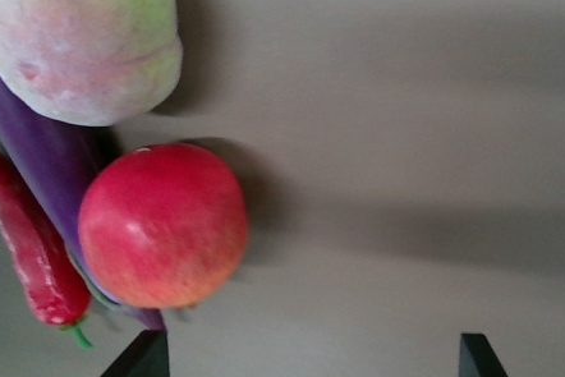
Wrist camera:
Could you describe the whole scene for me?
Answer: A small group of fruit and vegetables is gathered on the left: a pale pink and green fruit at the top, a shiny red round one below it, and a purple eggplant and a red chili beside them. The rest of the plain greyish-beige surface is empty apart from soft shadows. Two dark gripper tips poke in at the bottom edge.
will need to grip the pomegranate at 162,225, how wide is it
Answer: About 7.4 centimetres.
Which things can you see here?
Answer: I can see a round red fruit that looks like a pomegranate, a long purple eggplant, a red chili pepper, a pale pink and green fruit, and the dark tips of a gripper.
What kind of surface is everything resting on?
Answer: It's a plain, smooth, greyish-beige surface with some soft shadows across it.
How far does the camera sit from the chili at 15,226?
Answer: About 28.1 centimetres.
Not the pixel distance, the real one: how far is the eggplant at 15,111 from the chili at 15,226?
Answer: About 8.7 centimetres.
